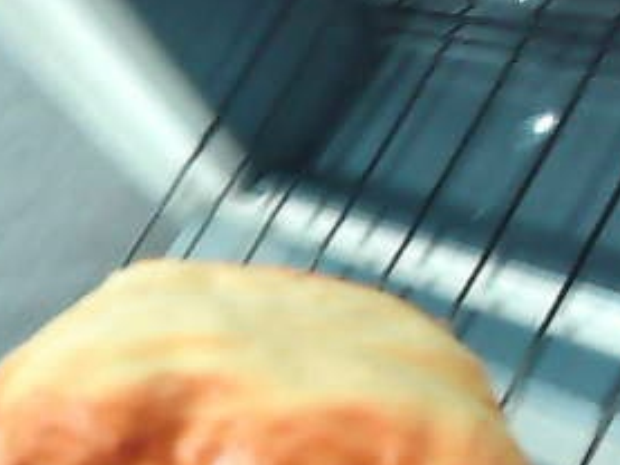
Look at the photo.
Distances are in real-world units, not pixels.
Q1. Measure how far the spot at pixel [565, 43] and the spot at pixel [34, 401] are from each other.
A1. 302 millimeters

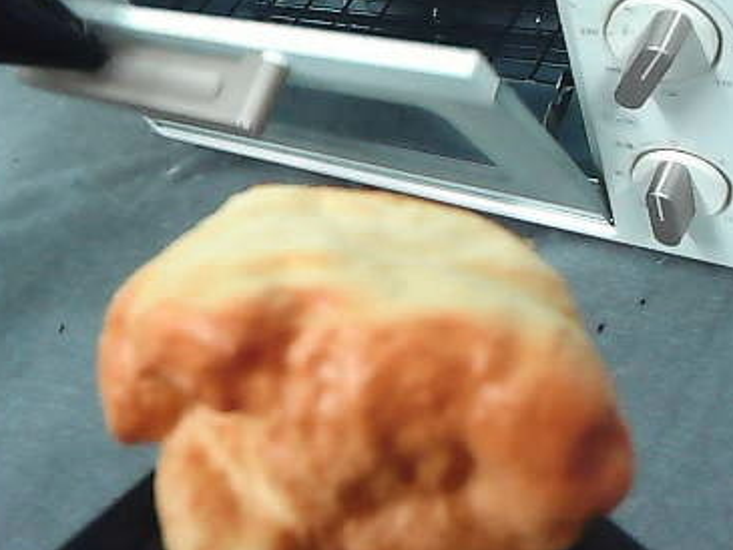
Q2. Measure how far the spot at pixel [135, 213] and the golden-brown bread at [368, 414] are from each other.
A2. 505 millimeters

